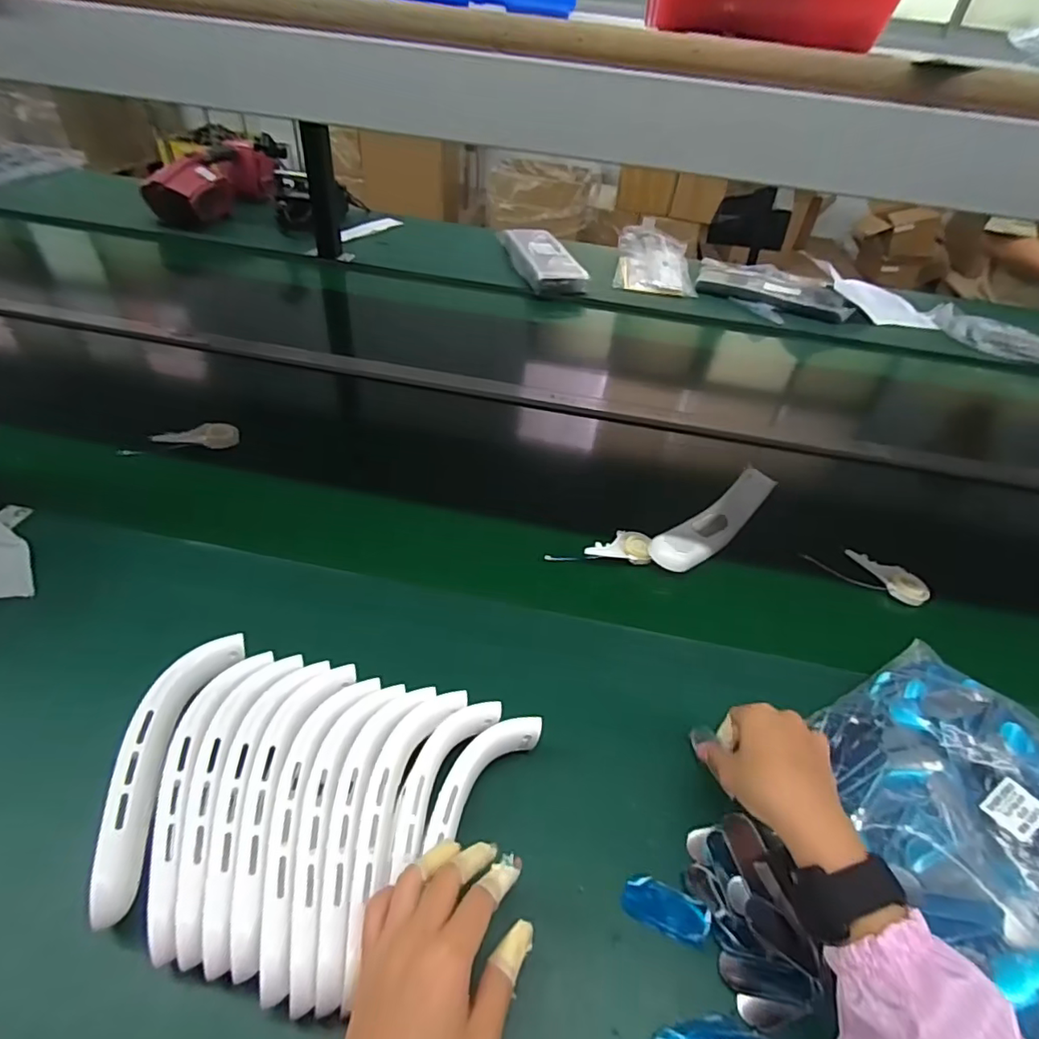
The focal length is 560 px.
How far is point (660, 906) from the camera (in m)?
0.382
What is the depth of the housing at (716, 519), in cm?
66.5
